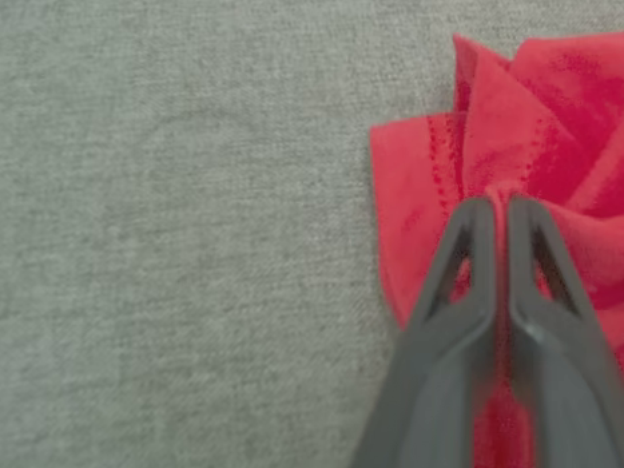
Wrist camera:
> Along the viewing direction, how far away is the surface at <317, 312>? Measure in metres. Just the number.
0.124
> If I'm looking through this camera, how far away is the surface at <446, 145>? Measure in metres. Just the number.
0.129
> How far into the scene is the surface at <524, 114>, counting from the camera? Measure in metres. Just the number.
0.119
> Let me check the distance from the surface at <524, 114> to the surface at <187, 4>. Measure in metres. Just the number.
0.089
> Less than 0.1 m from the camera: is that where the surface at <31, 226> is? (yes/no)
No
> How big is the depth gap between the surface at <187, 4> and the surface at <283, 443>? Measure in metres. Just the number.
0.049
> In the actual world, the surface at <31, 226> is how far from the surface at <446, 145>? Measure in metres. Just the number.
0.079
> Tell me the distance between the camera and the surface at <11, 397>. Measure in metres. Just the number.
0.123
